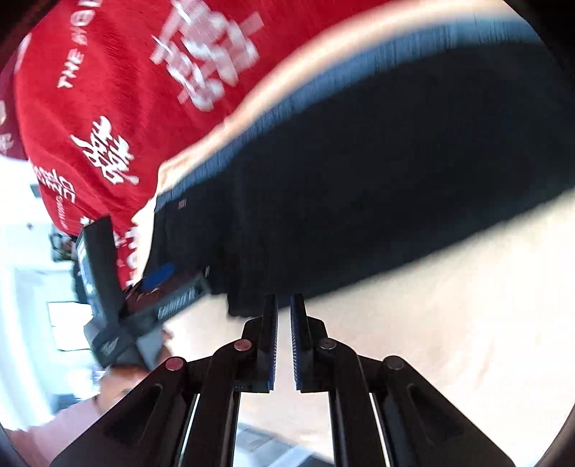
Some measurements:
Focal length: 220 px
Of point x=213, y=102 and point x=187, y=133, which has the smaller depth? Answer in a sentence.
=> That would be point x=213, y=102.
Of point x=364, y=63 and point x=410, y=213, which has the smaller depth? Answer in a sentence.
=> That would be point x=410, y=213.
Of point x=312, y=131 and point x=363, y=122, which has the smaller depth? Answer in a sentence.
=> That would be point x=363, y=122.
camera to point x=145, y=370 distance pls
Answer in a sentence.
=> It's about 13.1 centimeters away.
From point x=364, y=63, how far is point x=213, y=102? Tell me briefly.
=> Just about 21.0 centimeters.
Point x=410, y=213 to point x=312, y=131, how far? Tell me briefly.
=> Close to 11.0 centimeters.
